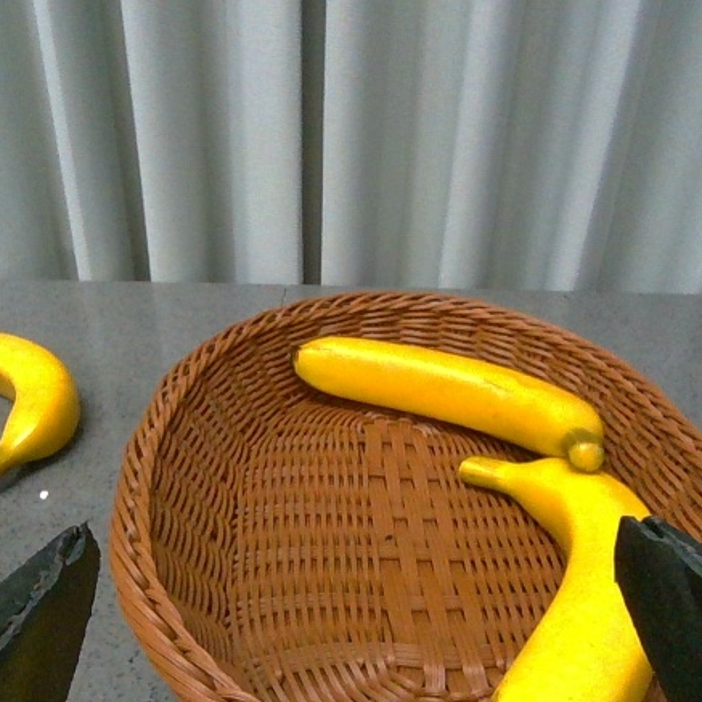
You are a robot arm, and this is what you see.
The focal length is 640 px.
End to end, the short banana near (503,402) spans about 177 mm.
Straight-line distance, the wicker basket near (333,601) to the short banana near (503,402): 145 mm.
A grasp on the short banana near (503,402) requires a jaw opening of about 38 mm.
